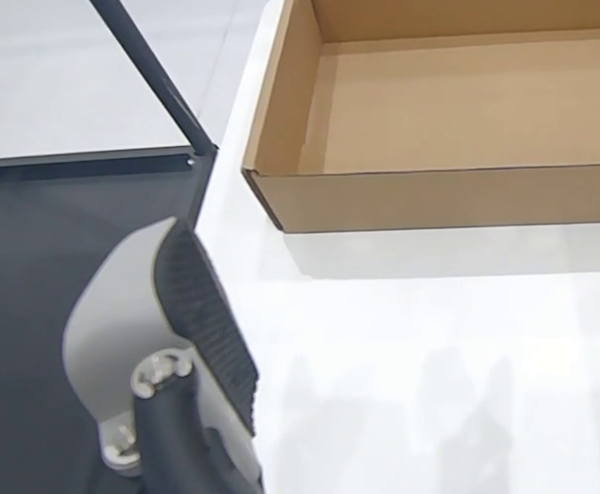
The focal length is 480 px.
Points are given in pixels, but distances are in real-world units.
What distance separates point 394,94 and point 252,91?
0.404 feet

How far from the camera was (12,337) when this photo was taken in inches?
23.64

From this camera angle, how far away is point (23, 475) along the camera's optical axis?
504 millimetres

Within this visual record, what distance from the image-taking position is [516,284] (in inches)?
10.64

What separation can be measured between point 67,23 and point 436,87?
1.55 m

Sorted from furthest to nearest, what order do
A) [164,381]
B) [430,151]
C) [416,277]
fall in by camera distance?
[430,151] > [416,277] > [164,381]

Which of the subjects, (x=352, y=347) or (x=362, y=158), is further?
(x=362, y=158)

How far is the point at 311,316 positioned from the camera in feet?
0.98

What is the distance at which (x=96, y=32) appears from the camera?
1.51 meters

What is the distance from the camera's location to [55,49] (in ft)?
4.96

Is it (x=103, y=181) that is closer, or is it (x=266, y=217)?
(x=266, y=217)

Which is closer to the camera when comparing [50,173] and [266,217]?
[266,217]

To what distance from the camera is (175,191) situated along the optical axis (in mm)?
653

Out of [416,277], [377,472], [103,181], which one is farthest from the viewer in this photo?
[103,181]

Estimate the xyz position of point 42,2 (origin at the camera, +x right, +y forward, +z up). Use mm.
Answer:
(-832, 1674, 793)

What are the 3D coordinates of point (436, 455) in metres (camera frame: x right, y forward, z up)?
(0.070, 0.240, -0.109)

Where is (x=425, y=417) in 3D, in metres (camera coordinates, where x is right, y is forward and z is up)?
(0.067, 0.250, -0.092)

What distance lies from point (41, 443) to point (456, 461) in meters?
0.44

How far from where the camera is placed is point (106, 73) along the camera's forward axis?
1396 mm

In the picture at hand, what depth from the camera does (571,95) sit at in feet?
1.11

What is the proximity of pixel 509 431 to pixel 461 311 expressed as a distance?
0.233ft

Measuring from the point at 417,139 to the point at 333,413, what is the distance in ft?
0.68
